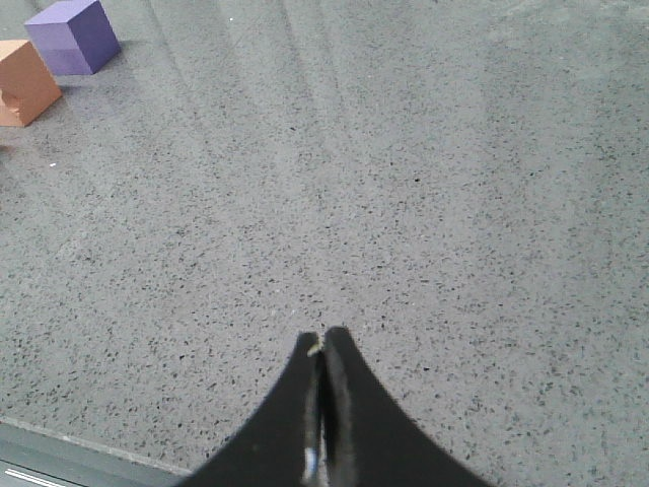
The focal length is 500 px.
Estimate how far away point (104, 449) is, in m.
0.24
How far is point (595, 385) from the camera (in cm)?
22.8
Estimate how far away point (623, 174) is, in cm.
31.9
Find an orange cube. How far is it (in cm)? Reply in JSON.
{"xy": [27, 86], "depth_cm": 49.5}
